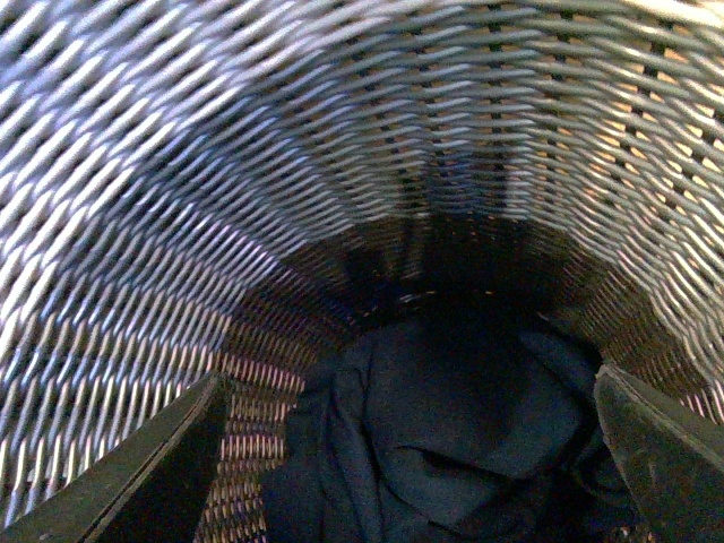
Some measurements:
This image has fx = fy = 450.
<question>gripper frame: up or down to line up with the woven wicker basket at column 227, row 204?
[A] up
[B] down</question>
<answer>[B] down</answer>
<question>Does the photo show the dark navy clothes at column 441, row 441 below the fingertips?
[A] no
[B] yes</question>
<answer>[B] yes</answer>
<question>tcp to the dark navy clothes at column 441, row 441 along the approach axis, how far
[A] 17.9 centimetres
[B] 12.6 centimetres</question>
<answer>[B] 12.6 centimetres</answer>
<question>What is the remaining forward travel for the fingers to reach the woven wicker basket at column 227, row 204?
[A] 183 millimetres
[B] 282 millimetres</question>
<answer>[A] 183 millimetres</answer>
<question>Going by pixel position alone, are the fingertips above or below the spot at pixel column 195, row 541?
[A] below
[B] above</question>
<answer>[B] above</answer>
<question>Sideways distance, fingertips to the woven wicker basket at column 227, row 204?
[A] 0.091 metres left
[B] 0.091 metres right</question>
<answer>[A] 0.091 metres left</answer>
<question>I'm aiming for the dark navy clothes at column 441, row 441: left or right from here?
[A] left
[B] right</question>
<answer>[B] right</answer>
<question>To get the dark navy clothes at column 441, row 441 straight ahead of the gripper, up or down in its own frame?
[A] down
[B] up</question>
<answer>[A] down</answer>
